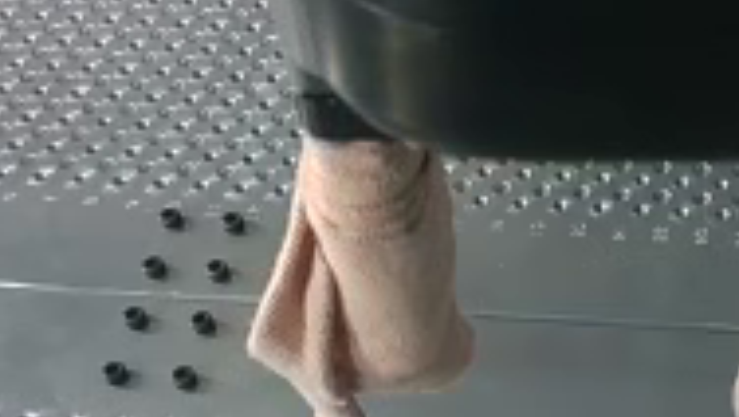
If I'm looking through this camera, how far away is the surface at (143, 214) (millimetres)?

Close to 606 millimetres.

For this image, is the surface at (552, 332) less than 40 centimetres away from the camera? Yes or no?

no

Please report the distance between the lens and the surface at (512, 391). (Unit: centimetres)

Close to 51.3 centimetres.

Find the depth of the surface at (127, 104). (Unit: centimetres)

About 66.1 centimetres.

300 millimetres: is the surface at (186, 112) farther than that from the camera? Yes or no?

yes

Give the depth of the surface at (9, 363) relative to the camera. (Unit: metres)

Close to 0.553 metres.

